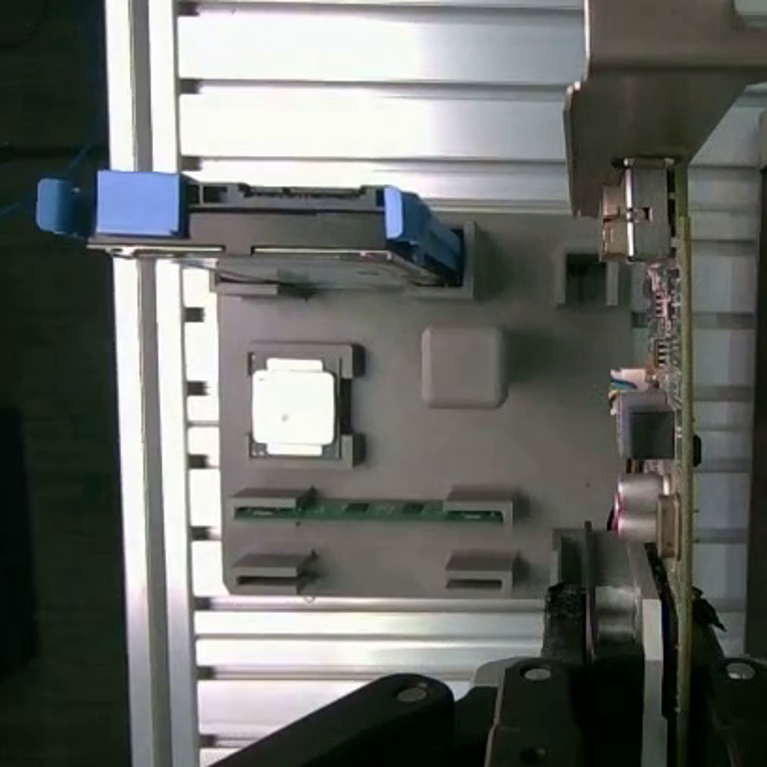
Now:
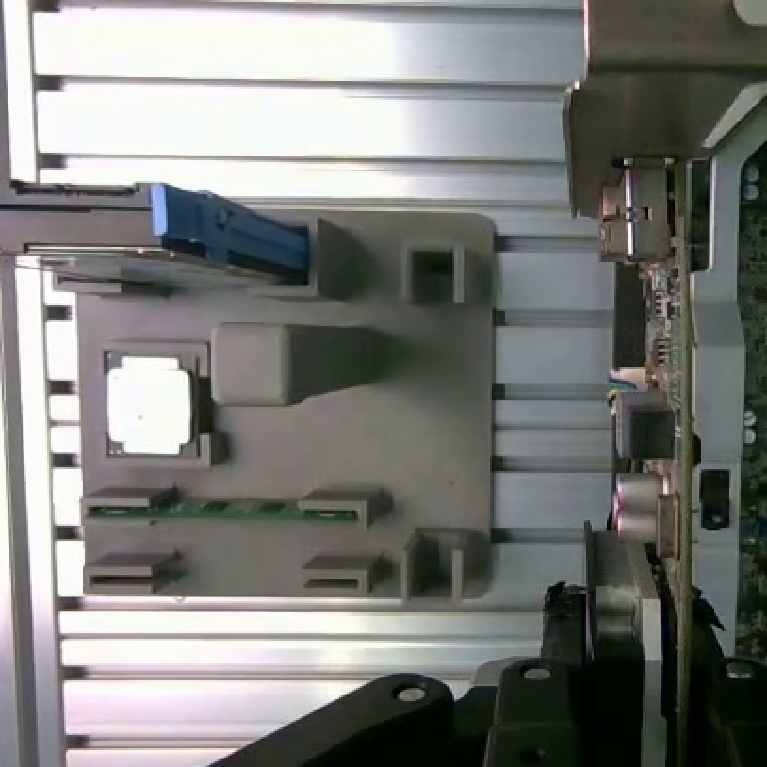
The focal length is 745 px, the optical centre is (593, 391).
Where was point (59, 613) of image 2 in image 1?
[194, 613]
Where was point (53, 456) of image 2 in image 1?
[189, 457]
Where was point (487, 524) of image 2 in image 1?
hidden
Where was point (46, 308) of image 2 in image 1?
[184, 309]
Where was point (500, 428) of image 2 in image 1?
hidden
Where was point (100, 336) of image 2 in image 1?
[244, 337]
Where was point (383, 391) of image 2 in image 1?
[521, 392]
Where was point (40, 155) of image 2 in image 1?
[181, 157]
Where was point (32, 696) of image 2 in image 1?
[167, 696]
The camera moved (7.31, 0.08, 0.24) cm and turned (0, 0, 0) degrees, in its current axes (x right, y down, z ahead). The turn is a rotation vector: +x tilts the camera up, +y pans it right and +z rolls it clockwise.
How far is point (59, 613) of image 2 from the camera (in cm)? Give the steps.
Same point in image 1: (194, 613)
Lens distortion: too large to triangulate
Depth by eye ≈ 40.5 cm
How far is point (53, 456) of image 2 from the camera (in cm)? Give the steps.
Same point in image 1: (189, 457)
Lens distortion: too large to triangulate
Depth by eye ≈ 39.8 cm
